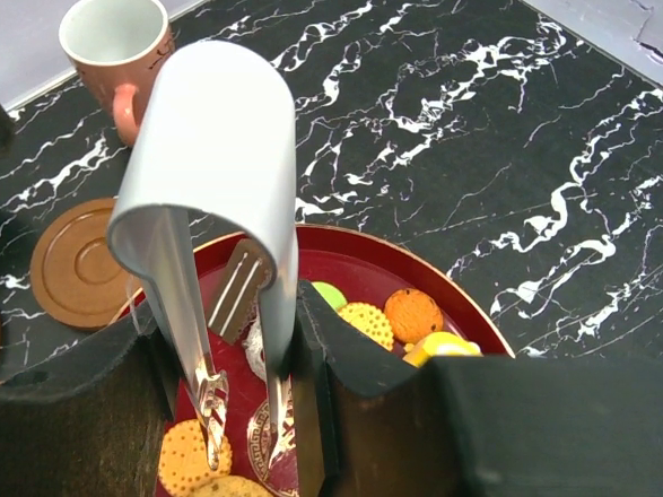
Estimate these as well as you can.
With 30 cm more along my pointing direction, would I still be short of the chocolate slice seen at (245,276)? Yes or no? no
